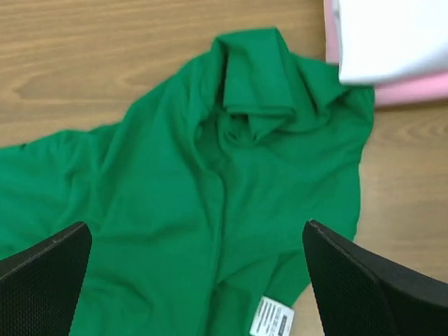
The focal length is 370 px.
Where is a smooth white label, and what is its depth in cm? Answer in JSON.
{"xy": [274, 321], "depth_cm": 28.8}
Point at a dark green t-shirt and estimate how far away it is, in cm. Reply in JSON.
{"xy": [151, 189], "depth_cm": 30.5}
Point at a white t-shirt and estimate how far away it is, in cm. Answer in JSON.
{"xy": [413, 10], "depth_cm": 24.3}
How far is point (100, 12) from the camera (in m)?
0.343
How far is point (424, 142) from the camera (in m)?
0.299
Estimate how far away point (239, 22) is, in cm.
32.7
